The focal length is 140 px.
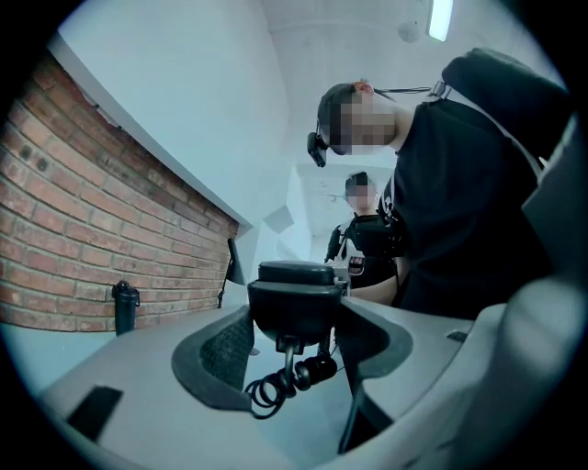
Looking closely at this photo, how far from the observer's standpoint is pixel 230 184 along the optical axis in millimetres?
667

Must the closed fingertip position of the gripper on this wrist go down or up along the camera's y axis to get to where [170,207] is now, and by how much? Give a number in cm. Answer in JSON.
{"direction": "up", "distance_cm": 16.4}

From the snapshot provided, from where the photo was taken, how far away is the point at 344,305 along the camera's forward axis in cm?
7.4

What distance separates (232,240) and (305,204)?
9.500 ft

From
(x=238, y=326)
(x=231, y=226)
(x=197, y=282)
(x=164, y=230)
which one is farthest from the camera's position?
(x=231, y=226)

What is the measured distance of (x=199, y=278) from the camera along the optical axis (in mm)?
667

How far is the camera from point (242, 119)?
2.135 ft

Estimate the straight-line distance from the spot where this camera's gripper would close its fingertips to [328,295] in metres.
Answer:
0.05

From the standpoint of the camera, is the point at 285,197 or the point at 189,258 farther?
the point at 285,197

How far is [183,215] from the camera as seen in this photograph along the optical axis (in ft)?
1.78

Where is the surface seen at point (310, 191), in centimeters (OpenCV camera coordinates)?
(39.8, -97.2, 313.6)

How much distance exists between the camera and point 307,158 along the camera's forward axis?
122.5cm

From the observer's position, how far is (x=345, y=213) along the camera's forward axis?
152.37 inches

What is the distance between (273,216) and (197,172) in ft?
2.07

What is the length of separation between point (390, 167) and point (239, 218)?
137.6 cm

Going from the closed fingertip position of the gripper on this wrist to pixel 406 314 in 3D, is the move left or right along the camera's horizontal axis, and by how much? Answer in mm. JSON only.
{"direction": "right", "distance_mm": 42}

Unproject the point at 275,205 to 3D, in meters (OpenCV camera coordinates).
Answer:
(-0.131, -0.206, 1.004)

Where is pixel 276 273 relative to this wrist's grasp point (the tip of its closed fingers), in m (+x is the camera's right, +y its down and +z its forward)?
(-0.017, -0.031, -0.035)

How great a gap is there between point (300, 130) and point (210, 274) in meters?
1.64

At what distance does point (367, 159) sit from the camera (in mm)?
1133

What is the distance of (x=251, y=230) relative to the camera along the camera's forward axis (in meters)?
0.98

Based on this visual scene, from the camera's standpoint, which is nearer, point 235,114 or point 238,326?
point 238,326

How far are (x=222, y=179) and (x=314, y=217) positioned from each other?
3.89 metres

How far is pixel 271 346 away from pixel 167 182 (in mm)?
865

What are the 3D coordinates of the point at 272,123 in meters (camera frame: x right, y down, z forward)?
(-0.183, -0.980, 1.042)

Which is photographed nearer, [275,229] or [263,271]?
[263,271]

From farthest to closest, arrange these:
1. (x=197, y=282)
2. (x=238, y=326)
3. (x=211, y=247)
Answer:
(x=211, y=247) → (x=197, y=282) → (x=238, y=326)
